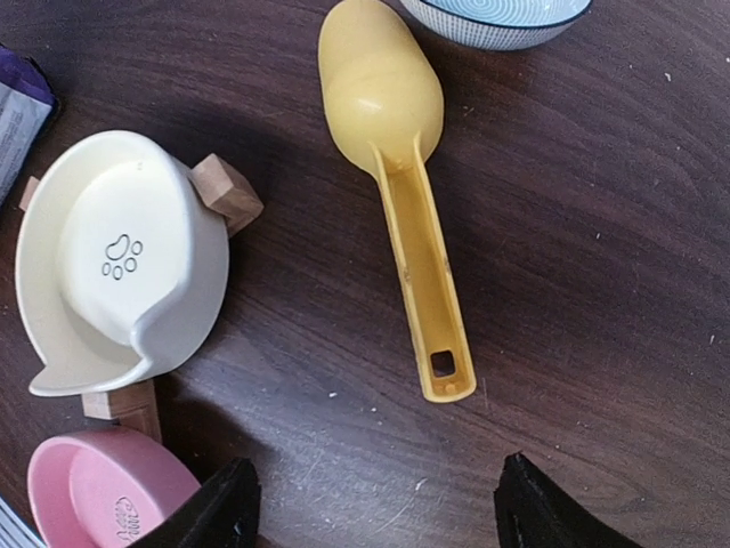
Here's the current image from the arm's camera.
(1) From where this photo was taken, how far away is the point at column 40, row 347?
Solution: Roughly 15.0 cm.
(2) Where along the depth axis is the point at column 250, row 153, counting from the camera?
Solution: 20.2 cm from the camera.
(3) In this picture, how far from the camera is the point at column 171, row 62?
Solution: About 21.3 cm from the camera.
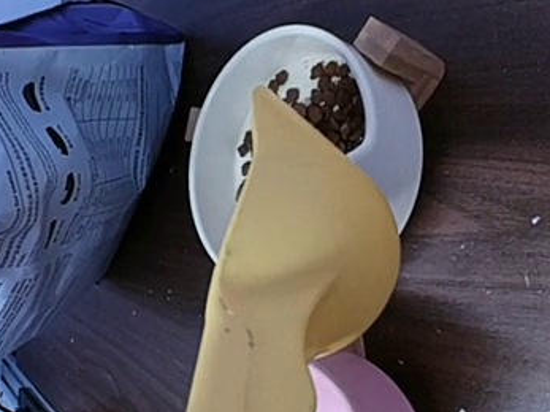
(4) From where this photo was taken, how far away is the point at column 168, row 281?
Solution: Roughly 40.1 cm.
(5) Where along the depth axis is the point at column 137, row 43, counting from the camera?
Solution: 33.1 cm from the camera.
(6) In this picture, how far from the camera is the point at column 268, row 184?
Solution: About 13.0 cm from the camera.
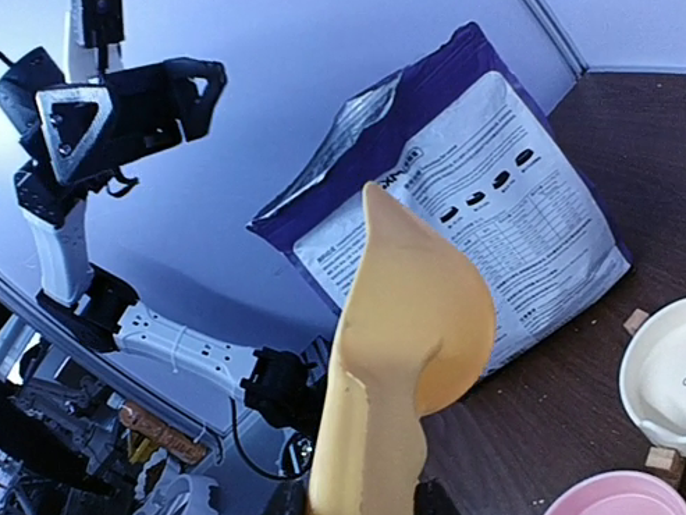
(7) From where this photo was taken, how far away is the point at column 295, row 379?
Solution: Roughly 59.4 cm.
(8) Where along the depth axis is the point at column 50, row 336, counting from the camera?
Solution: 70.6 cm from the camera.
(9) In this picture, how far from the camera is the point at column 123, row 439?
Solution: About 123.1 cm from the camera.
